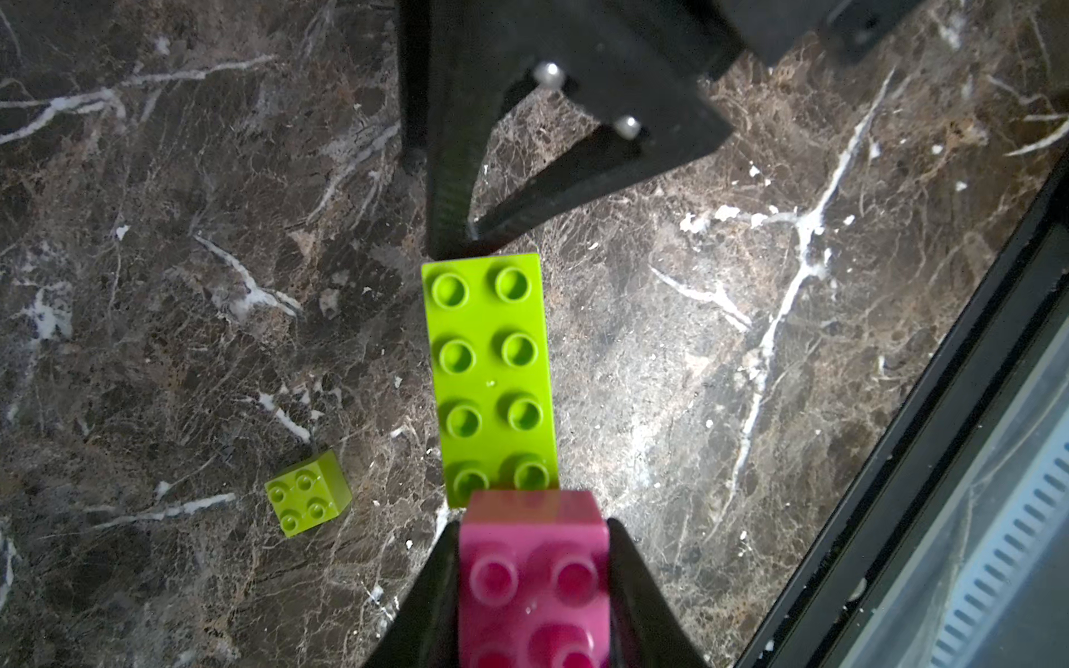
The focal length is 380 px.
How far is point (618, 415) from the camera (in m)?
0.23
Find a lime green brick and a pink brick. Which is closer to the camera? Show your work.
Lime green brick: pixel (484, 304), depth ≈ 10.0 cm
Pink brick: pixel (532, 536), depth ≈ 7.3 cm
Depths: 7.3 < 10.0
Closer to the camera: pink brick
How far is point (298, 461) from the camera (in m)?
0.23
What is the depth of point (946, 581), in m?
0.24
